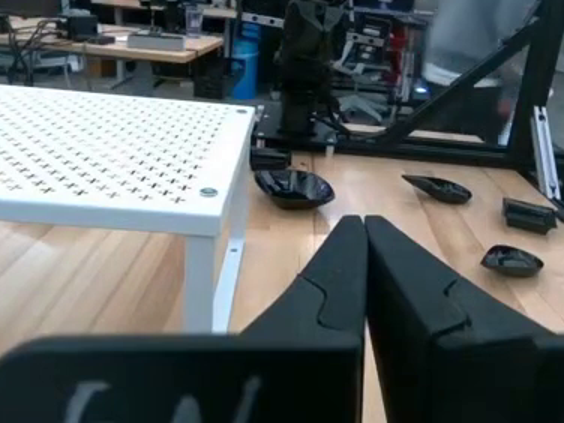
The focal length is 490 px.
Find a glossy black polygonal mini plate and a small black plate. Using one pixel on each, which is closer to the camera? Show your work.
Glossy black polygonal mini plate: pixel (296, 189), depth ≈ 57.5 cm
Small black plate: pixel (506, 258), depth ≈ 48.2 cm
Comparison: 48.2 < 57.5
Closer: small black plate
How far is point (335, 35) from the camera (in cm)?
62.8
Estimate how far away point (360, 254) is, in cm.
8.3
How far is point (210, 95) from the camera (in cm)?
206.7
